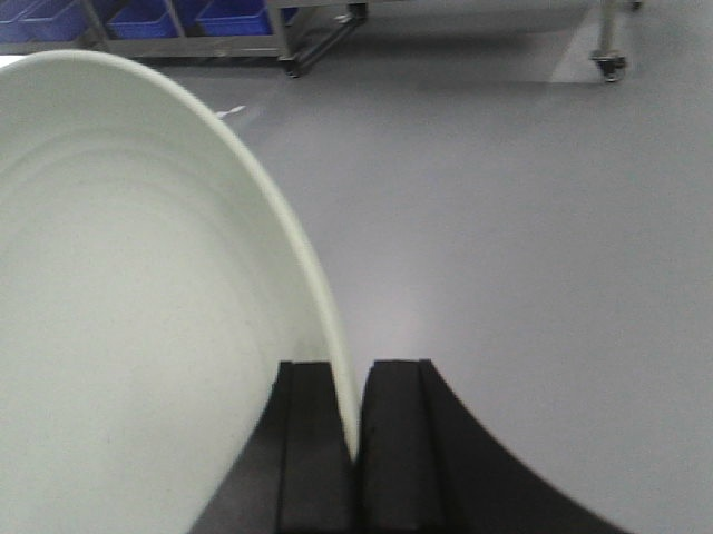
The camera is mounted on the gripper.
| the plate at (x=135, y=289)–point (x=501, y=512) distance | 0.14 m |
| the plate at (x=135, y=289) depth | 0.18 m |
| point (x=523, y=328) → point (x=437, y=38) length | 1.81 m |
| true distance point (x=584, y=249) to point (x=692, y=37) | 1.25 m |
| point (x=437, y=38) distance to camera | 2.67 m |
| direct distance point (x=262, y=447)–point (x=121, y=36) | 3.60 m |
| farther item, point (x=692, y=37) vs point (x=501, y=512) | point (x=692, y=37) |
